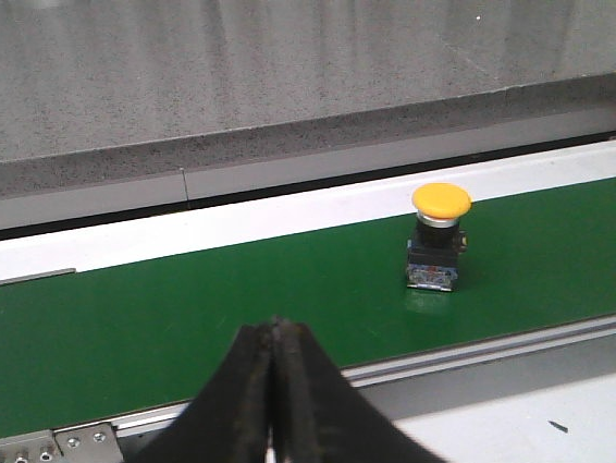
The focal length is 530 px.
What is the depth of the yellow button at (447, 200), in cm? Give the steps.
Actual span ≈ 3.8 cm
Edge pixels: (413, 200), (470, 200)
Apparent span = 470 - 413 = 57 px
Depth = focal length × actual span / apparent span = 530 × 3.8 / 57 = 35.3 cm
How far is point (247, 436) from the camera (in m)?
0.074
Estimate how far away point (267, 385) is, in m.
0.098
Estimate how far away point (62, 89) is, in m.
0.691
